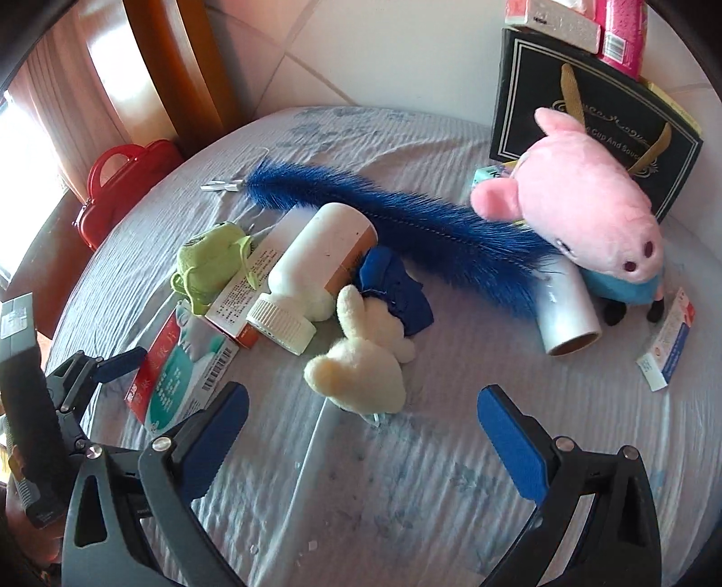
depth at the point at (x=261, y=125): 16.7 inches.
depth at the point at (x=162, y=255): 10.8 inches.
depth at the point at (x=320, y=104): 17.5 inches.
